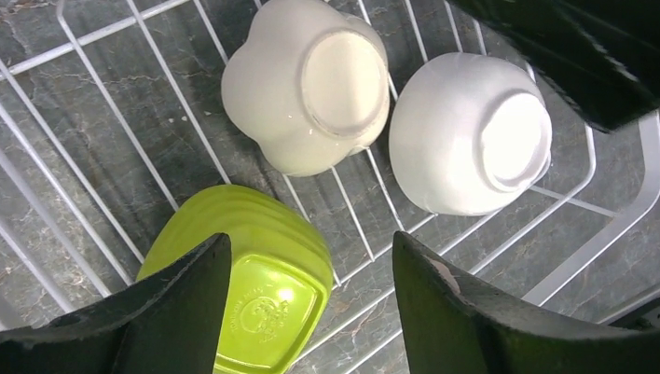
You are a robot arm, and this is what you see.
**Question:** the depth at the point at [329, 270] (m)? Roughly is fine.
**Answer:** About 0.22 m

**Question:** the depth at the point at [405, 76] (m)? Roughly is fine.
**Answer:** About 0.29 m

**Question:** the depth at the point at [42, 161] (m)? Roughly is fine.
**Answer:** About 0.20 m

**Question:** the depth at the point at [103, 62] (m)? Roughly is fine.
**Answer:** About 0.21 m

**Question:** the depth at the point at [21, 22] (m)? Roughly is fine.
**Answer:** About 0.19 m

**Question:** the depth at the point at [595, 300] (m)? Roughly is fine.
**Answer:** About 0.45 m

